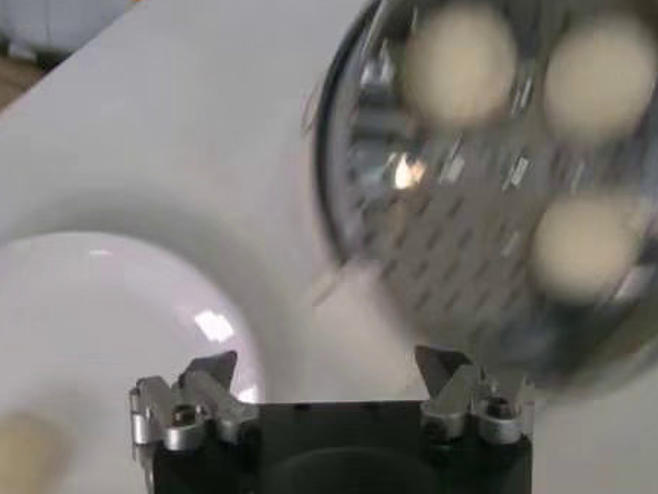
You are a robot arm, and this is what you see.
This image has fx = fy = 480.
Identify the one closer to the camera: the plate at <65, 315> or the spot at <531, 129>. The spot at <531, 129>
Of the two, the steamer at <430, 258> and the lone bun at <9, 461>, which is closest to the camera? The steamer
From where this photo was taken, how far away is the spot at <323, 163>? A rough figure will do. 13in
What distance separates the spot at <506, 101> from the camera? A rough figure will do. 14in
